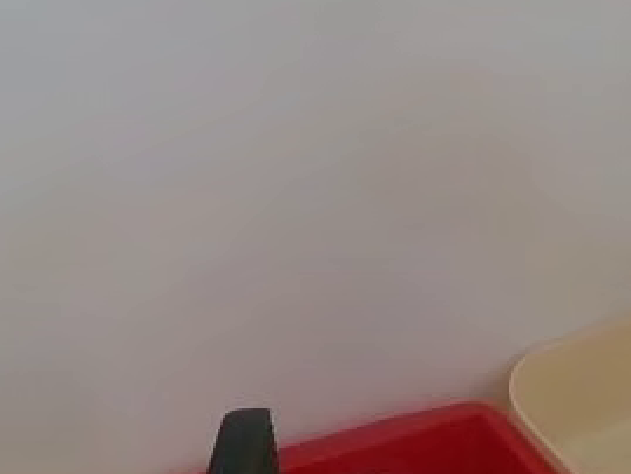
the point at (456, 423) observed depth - 46.5 cm.
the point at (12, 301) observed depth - 34.8 cm.
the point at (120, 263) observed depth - 36.3 cm.
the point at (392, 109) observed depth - 39.4 cm.
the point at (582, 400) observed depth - 53.8 cm.
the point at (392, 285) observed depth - 43.8 cm.
